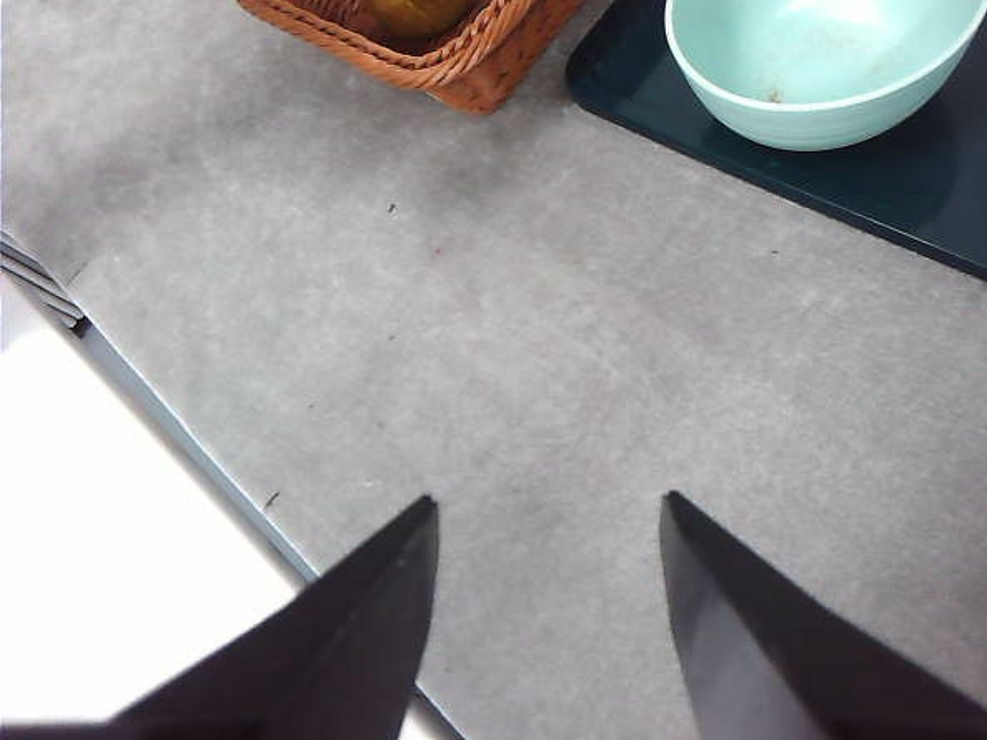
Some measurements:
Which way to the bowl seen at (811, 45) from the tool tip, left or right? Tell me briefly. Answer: From what I can see, right.
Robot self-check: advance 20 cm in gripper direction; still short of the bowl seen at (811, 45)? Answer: Yes.
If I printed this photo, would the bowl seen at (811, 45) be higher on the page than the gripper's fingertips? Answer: Yes.
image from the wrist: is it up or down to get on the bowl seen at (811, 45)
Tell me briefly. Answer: Shift up.
